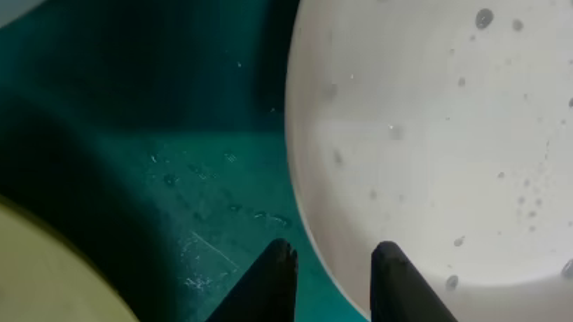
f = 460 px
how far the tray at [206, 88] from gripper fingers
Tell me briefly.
5.3 cm in a straight line.

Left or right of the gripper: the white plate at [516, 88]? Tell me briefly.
Going by the photo, right.

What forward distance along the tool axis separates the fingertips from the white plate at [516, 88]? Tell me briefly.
Still 5.6 cm.

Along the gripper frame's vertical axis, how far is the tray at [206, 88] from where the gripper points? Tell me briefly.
It's 2.4 cm up.

